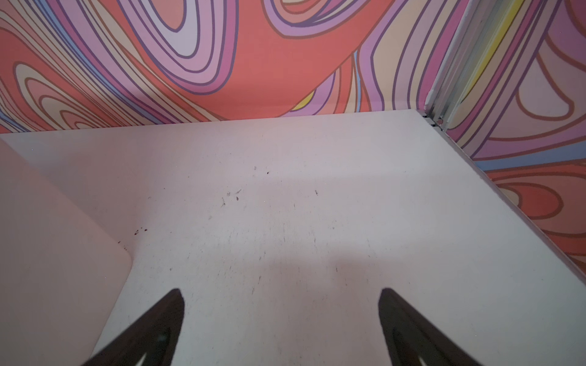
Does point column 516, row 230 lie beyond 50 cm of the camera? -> No
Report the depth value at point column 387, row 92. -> 38.9 cm
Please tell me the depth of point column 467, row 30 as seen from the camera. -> 31.0 cm
